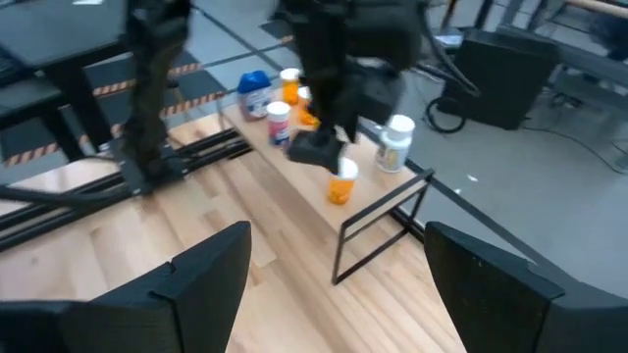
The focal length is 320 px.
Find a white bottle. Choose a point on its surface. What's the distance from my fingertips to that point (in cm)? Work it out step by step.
Where the fingertips would meet: pixel (342, 232), depth ≈ 10.9 cm
White bottle: pixel (395, 137), depth ≈ 51.8 cm
Forward = object depth − fingertip depth = 51.8 − 10.9 = 40.9 cm
Right of the fingertips ≈ 12.6 cm
Down from the fingertips ≈ -8.5 cm
Total distance = √(forward² + right² + down²) = √(40.9² + 12.6² + (-8.5)²) = 43.6 cm
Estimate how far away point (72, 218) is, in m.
0.633
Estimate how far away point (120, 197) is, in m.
0.676
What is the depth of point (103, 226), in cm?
63.5
